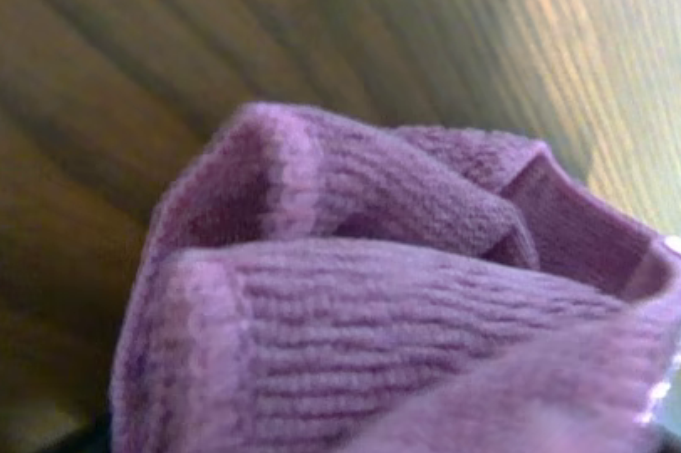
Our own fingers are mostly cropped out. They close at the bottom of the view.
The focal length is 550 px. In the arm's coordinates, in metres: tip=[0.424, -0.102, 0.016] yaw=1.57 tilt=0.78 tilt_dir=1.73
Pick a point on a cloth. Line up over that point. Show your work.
Cloth: at (410, 317)
Where the gripper would land: (272, 371)
Offset right in the image ~ 0.001 m
Offset up in the image ~ 0.027 m
Image right, in the arm's axes = (cos(yaw), sin(yaw)) = (cos(1.57), sin(1.57)) = (0.001, 1.000)
Image up, in the arm's axes = (-sin(yaw), cos(yaw)) = (-1.000, 0.001)
Move = offset right * image right + offset up * image up = 0.001 * (0.001, 1.000) + 0.027 * (-1.000, 0.001) = (-0.027, 0.001) m
Target = tip + move = (0.424, -0.102) + (-0.027, 0.001) = (0.397, -0.101) m
Distance to move = sqrt((-0.027)**2 + 0.001**2) = 0.027 m
Lined up before moving (within 0.02 m)? 0.027 >= 0.02, so no
